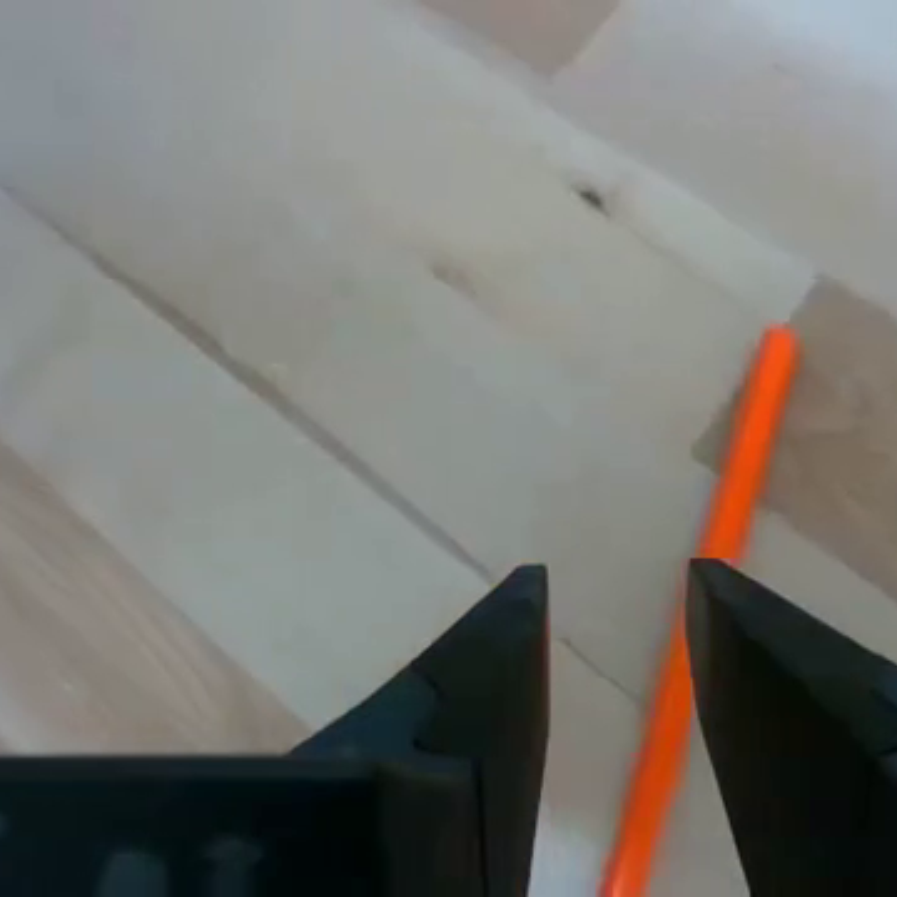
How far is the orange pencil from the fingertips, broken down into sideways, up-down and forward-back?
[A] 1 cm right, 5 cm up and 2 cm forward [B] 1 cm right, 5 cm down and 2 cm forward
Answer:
[B]
